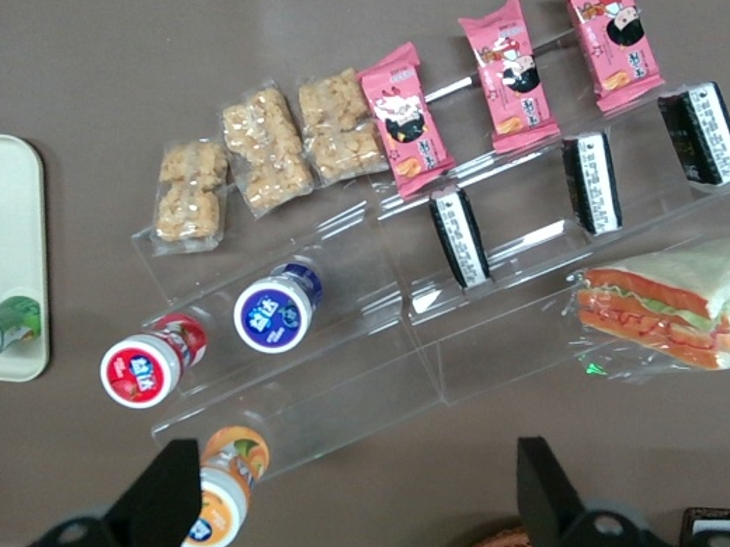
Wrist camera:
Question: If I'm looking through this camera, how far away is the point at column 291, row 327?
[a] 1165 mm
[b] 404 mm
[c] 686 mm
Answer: [b]

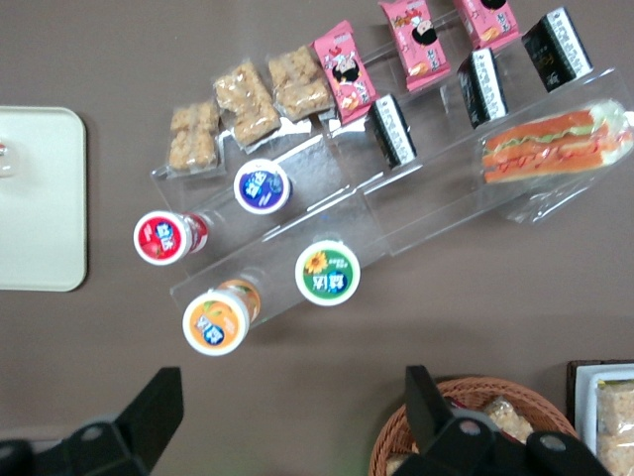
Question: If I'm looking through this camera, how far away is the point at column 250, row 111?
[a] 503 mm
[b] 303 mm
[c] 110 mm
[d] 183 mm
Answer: [a]

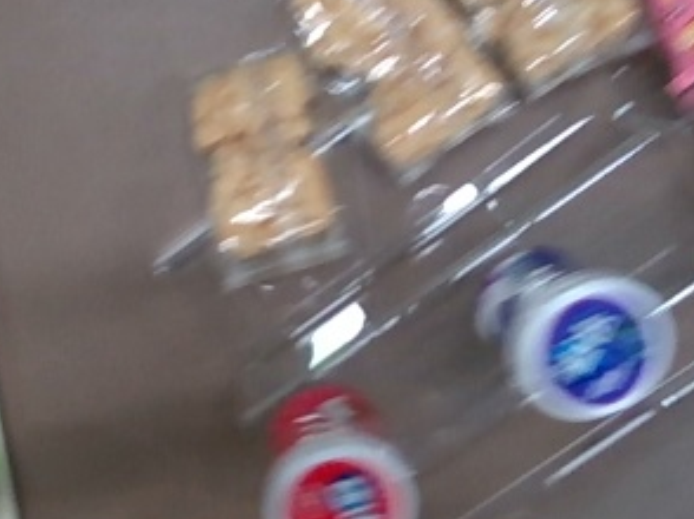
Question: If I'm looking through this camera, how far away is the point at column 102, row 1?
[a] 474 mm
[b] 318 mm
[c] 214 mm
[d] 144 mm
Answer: [a]

